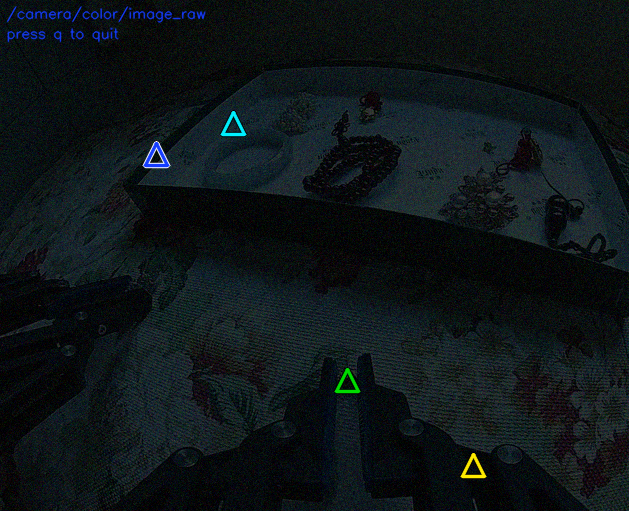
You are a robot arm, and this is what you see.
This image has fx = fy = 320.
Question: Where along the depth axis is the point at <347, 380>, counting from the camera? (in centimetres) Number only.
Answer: 12.2

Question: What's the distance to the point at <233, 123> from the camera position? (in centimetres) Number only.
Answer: 28.9

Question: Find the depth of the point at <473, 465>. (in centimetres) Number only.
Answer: 5.5

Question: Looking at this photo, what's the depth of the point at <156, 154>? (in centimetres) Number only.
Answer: 21.8

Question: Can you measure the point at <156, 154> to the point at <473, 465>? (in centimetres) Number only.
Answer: 26.3

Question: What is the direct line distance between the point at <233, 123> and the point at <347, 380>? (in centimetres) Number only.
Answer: 26.4

